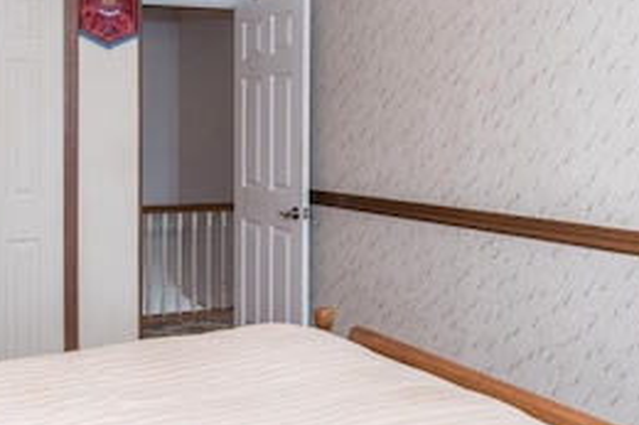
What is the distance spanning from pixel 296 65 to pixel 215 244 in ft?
8.72

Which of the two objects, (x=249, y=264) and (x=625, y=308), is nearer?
(x=625, y=308)

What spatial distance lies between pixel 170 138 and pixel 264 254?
3376 millimetres

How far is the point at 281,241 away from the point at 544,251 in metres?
1.63

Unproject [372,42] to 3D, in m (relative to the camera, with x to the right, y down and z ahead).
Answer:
(0.23, -0.78, 4.00)

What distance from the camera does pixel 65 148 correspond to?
3.89 m

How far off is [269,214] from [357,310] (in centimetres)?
74

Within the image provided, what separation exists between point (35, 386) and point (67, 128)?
6.97 feet

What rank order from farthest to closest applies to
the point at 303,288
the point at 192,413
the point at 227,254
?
the point at 227,254 > the point at 303,288 > the point at 192,413

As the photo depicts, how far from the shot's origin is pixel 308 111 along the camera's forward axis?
4.24m

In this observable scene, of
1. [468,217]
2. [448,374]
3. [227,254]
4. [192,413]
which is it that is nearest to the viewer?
[192,413]

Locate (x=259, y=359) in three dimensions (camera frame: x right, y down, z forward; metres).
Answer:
(-0.16, 0.38, 2.21)

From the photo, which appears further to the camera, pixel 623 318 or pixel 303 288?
pixel 303 288

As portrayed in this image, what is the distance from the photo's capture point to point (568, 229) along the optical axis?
2.98 m

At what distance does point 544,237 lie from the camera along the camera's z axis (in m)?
3.08

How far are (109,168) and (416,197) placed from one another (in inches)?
56.7

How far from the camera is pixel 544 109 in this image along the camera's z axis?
3091 millimetres

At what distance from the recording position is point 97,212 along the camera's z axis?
13.1ft

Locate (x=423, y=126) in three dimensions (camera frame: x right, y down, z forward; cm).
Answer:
(42, -36, 367)

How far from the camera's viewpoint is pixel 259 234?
15.2 feet

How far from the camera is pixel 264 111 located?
4510mm

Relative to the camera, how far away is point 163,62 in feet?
24.8

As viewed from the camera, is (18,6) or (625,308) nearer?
(625,308)
